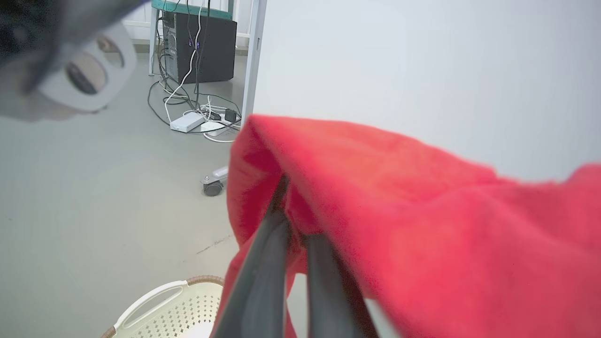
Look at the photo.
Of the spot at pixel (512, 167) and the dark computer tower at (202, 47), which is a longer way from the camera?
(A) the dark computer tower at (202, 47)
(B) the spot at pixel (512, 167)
A

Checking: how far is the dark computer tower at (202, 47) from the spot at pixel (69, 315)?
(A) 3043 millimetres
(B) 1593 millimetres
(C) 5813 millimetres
B

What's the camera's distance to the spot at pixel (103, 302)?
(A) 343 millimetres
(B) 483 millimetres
B

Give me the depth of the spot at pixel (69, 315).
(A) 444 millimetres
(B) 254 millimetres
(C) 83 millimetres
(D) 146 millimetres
A

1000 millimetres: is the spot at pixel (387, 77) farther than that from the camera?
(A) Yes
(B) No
B

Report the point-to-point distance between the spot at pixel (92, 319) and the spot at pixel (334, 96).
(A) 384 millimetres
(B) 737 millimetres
B

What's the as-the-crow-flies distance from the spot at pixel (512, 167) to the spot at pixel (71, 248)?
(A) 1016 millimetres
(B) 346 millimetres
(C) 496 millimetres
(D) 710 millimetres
A

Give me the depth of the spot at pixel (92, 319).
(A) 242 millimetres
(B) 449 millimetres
B

